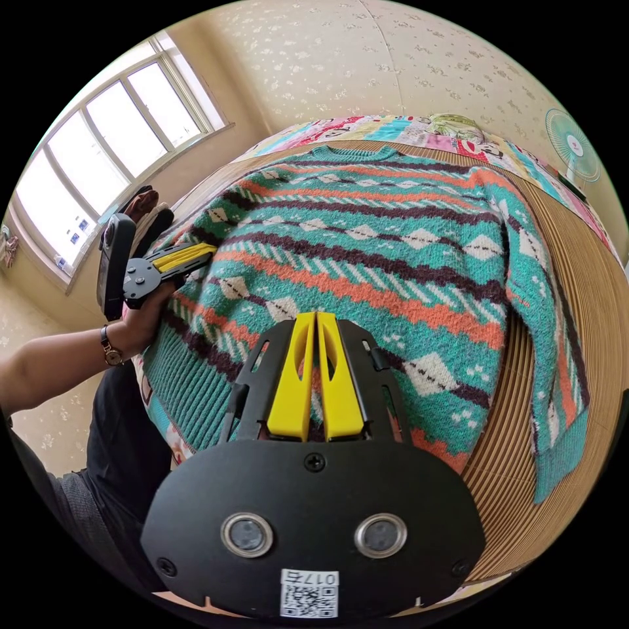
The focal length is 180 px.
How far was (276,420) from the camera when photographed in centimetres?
6.1

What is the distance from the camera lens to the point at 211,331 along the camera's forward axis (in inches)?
6.34

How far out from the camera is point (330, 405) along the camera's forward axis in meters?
0.07

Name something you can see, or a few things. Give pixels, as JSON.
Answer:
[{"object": "sweater", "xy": [394, 262]}]

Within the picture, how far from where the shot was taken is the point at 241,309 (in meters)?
0.16

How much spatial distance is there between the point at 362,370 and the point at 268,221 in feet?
0.67

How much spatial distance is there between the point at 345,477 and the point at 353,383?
1.58 inches

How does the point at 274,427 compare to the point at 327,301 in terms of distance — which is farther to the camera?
the point at 327,301

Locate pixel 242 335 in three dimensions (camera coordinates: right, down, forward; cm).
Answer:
(-6.3, 1.3, 15.2)

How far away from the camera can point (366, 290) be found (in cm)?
13.4

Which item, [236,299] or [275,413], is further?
[236,299]

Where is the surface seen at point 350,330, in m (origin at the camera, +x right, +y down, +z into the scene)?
(0.020, 0.006, 0.103)

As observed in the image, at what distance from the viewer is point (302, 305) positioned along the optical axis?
0.14 meters

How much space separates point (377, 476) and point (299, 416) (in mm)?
35

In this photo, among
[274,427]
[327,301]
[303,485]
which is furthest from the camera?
[327,301]

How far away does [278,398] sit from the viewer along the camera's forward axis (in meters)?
0.07

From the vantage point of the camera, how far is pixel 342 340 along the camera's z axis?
0.317 ft

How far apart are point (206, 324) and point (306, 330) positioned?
0.384ft
